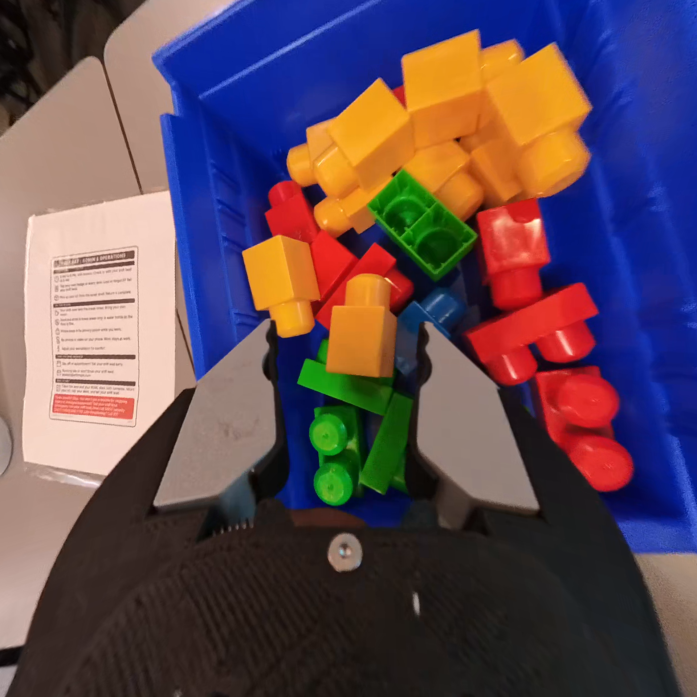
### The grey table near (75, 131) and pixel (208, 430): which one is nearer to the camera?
pixel (208, 430)

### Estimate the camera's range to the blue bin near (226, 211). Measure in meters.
approx. 0.178 m

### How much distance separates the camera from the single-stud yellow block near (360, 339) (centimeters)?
approx. 15.9 cm

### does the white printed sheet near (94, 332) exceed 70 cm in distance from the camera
no

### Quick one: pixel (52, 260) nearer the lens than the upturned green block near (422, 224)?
no

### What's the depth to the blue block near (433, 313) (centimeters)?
approx. 18.2 cm

